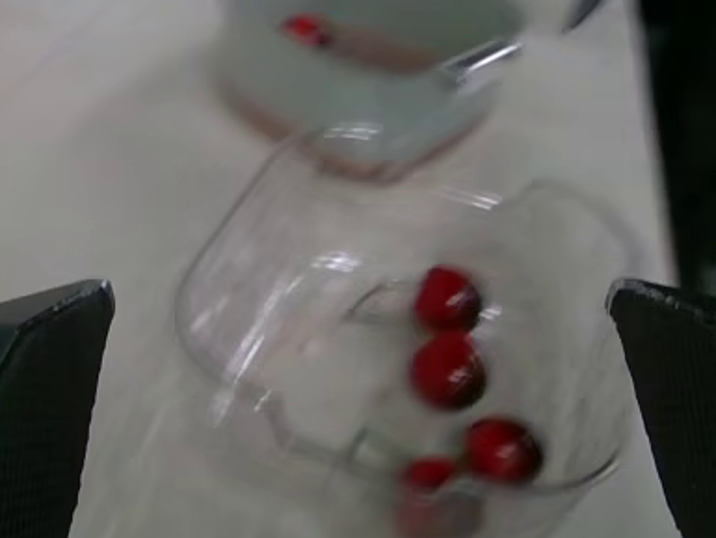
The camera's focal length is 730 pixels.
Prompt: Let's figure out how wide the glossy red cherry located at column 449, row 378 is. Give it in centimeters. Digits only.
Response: 3.0

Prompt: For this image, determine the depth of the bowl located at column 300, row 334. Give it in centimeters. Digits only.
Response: 32.7

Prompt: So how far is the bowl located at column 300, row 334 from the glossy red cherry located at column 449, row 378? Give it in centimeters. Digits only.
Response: 7.0

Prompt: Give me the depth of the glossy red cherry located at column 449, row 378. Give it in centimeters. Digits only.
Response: 29.2

